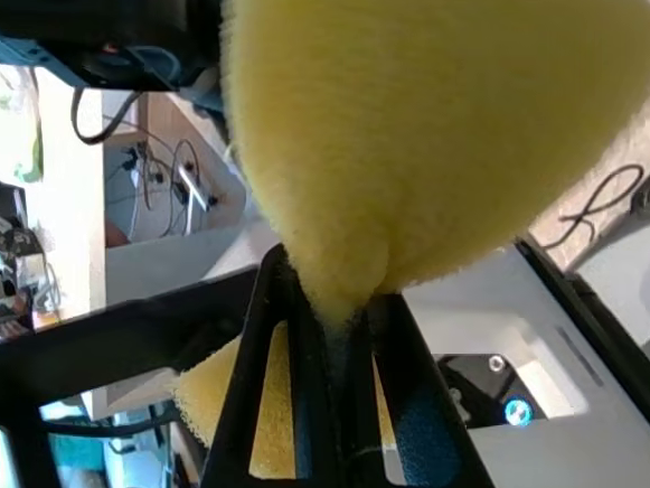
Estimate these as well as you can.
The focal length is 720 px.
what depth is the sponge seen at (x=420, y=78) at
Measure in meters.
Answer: 0.098 meters
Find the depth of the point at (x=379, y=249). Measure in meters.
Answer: 0.104 meters
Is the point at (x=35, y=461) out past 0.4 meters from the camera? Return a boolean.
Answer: false
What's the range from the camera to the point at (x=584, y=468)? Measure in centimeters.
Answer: 33.9 centimeters
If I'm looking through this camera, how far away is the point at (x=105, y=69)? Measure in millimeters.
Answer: 495 millimeters
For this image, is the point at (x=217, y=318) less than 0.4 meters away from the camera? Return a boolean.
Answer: true
